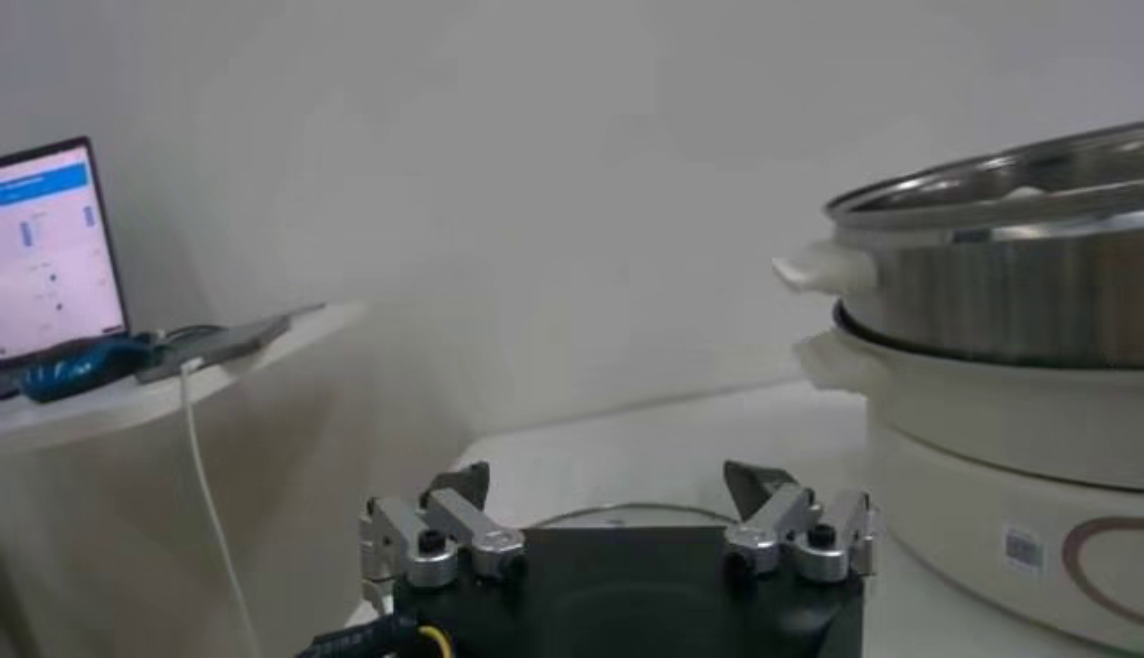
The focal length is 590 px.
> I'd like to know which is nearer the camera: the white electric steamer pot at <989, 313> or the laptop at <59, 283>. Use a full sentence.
Of the white electric steamer pot at <989, 313> and the laptop at <59, 283>, the lower depth value goes to the white electric steamer pot.
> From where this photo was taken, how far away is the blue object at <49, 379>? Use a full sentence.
The distance from the camera to the blue object at <49, 379> is 42.5 cm.
